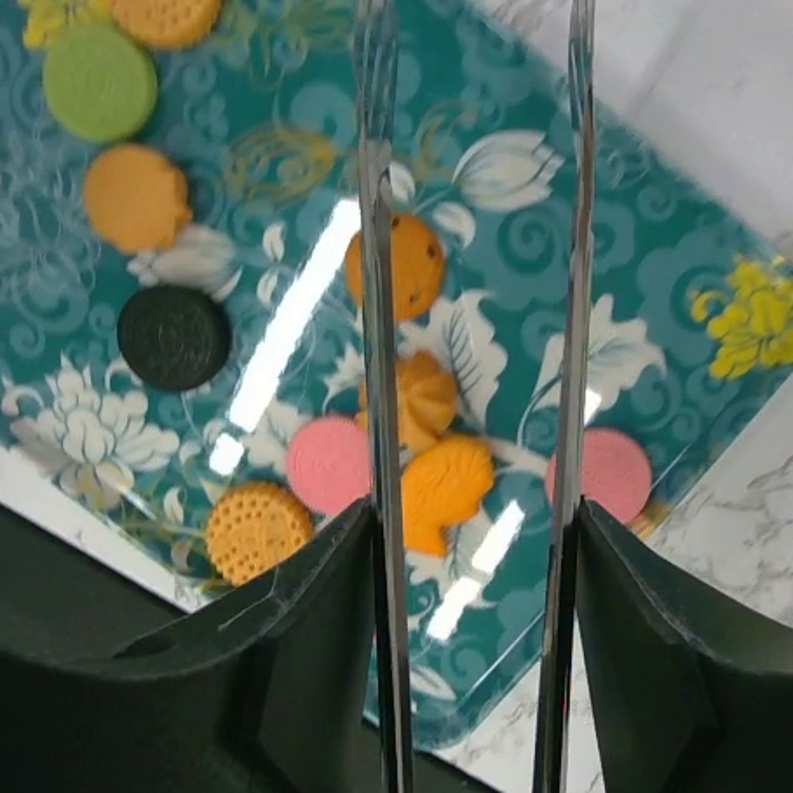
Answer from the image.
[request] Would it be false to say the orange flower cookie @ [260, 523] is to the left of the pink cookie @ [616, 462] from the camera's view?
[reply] No.
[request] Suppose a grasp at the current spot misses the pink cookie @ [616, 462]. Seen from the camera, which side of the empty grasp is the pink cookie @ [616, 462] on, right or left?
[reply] Right.
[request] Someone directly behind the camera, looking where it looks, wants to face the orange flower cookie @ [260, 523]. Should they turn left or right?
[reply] Left.
